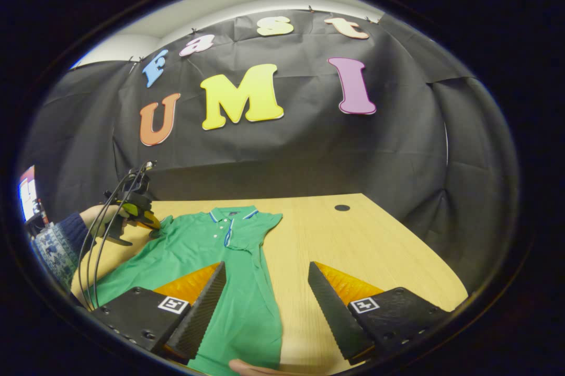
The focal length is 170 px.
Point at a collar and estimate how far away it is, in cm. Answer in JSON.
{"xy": [246, 210], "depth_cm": 56.7}
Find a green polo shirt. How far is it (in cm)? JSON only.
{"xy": [204, 238], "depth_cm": 41.3}
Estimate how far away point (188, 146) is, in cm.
65.6
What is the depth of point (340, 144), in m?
0.561
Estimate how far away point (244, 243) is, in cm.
37.8
